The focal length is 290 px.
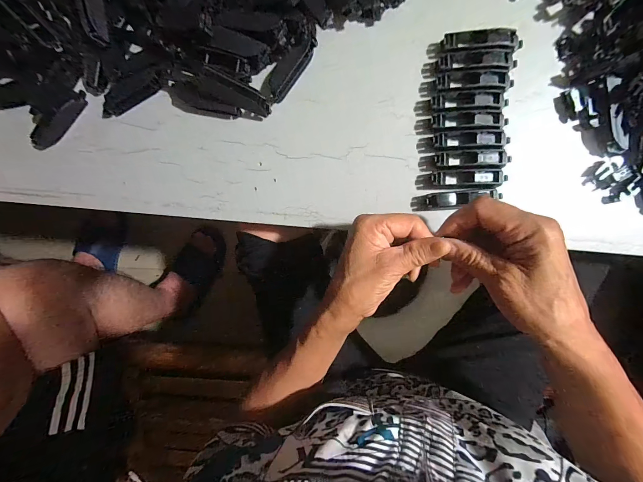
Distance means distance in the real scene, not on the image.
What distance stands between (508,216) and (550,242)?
29 mm

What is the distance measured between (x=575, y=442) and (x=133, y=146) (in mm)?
535

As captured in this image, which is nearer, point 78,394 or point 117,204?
point 117,204

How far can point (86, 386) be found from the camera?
1.546 feet

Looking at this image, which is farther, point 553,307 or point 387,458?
point 387,458

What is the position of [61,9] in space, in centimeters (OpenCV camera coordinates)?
(-26.3, -23.5, 29.2)

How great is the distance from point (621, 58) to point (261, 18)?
0.326 m

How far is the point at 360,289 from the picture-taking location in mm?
233

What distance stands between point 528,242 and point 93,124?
1.404 feet

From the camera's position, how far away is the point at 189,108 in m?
0.307

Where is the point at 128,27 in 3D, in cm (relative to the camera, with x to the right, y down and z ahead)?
(-19.3, -21.4, 28.9)

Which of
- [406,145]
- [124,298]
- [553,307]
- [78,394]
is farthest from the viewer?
[124,298]

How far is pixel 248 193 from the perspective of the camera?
0.313 meters

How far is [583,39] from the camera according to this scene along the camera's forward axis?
0.872ft

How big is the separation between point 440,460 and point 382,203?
222 millimetres

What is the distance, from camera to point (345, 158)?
0.303 meters

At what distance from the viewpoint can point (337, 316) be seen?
0.798 ft

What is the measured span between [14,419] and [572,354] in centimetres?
61.6

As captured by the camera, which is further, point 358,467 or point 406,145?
point 406,145

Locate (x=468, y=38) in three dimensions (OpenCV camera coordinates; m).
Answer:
(0.141, -0.194, 0.276)

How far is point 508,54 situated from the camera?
27.2 centimetres

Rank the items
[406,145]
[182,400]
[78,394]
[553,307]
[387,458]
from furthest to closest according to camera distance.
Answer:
1. [182,400]
2. [78,394]
3. [406,145]
4. [387,458]
5. [553,307]

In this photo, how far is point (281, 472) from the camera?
20.9 cm
